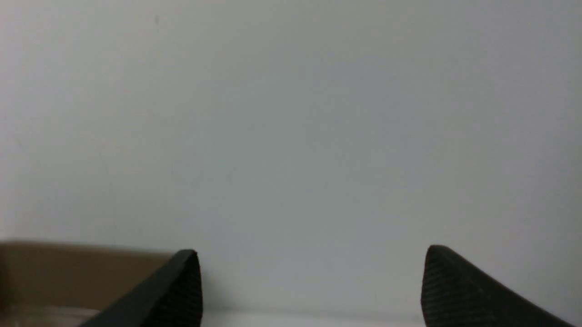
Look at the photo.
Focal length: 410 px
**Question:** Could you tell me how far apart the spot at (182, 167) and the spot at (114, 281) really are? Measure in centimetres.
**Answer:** It comes to 20 cm.

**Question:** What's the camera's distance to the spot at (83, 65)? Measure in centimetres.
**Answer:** Around 59 cm.

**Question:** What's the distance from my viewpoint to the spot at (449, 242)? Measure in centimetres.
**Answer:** Depth: 65 cm.

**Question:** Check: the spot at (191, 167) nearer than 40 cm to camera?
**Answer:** no

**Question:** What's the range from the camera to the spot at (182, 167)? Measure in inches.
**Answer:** It's about 25 in away.

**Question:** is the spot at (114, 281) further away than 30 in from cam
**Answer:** no

